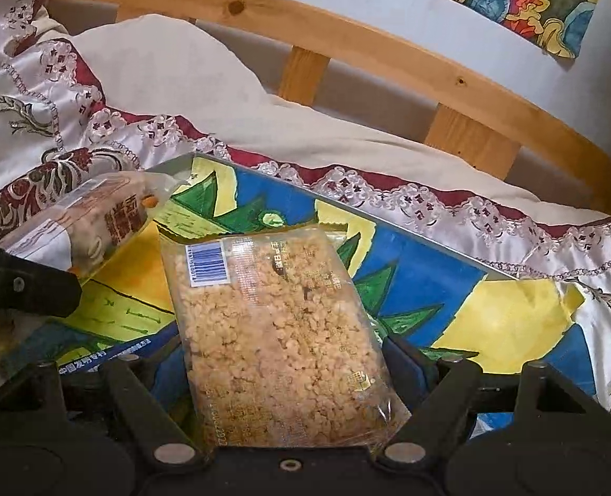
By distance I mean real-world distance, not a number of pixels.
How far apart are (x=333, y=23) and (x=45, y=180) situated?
354 millimetres

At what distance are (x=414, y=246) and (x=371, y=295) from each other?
0.062 metres

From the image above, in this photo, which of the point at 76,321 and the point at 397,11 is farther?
the point at 397,11

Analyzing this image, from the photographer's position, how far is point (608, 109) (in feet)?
1.406

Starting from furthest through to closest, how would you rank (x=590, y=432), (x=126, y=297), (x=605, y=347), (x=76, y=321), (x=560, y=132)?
(x=560, y=132), (x=605, y=347), (x=126, y=297), (x=76, y=321), (x=590, y=432)

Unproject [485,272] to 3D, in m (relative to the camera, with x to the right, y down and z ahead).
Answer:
(0.150, 0.021, 0.302)

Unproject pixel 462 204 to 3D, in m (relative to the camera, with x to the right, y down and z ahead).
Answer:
(0.150, -0.041, 0.353)

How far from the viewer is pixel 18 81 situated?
29.1 centimetres

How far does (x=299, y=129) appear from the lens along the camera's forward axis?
0.392 metres

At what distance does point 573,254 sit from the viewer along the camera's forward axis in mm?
340

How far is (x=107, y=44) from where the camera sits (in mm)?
375

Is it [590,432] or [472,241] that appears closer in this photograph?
[590,432]

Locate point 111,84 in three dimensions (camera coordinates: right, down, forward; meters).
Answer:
(-0.217, -0.184, 0.376)

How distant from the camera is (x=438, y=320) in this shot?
276 mm

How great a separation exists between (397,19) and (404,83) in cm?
10.8

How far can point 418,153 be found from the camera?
0.408 metres

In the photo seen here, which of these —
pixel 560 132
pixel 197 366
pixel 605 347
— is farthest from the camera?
pixel 560 132

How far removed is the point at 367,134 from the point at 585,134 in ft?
1.155

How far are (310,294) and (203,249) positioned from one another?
4.3 cm

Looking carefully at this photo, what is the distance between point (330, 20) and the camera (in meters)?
0.409

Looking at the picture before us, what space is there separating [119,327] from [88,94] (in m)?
0.288

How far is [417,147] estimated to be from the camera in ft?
1.369

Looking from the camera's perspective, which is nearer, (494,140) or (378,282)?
(378,282)
